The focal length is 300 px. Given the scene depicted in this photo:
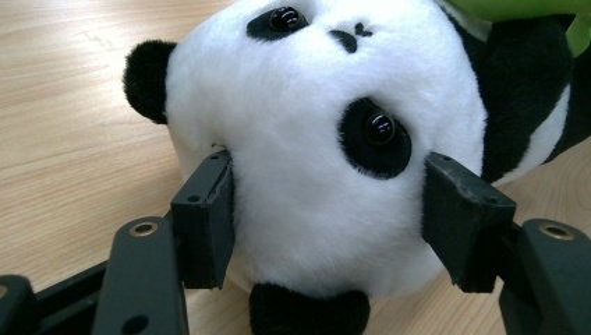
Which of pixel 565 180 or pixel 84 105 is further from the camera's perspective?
pixel 565 180

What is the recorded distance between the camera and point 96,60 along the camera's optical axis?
0.216m

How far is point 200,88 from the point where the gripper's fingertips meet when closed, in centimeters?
5.6

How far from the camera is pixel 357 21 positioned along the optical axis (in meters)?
0.103

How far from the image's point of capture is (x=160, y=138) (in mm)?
183

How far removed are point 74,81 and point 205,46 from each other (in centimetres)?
14.7

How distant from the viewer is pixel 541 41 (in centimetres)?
11.3

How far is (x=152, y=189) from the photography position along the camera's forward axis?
0.160 metres

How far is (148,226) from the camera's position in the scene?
0.223 feet

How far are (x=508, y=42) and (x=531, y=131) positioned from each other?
0.123 ft

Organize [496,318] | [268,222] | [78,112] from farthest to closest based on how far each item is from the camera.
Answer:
[78,112] > [496,318] > [268,222]

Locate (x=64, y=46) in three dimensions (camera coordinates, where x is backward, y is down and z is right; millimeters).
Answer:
(-218, -88, -168)

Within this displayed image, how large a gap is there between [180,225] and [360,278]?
0.175ft

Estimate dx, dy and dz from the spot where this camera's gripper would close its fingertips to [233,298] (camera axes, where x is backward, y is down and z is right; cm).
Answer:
(-2.2, 5.6, -3.7)

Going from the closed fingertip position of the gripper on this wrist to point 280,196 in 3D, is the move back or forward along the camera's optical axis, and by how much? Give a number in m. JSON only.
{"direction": "back", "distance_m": 0.022}

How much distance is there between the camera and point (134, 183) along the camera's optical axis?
0.525 ft

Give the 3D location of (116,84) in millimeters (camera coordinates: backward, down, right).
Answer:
(-205, -57, -122)

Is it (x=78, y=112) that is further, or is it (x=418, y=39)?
(x=78, y=112)

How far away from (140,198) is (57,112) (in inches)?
3.25

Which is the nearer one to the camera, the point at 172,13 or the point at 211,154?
the point at 211,154

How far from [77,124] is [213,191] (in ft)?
0.494

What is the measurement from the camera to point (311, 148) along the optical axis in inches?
3.80

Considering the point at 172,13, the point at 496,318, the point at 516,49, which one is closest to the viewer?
the point at 516,49

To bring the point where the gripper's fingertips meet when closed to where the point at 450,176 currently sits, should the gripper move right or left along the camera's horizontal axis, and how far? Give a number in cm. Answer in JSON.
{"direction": "right", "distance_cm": 3.0}

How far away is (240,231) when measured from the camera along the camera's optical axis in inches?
3.64

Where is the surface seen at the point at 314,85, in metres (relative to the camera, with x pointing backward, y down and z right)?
(-0.094, -0.025, 0.006)

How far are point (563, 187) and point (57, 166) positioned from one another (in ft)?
1.127
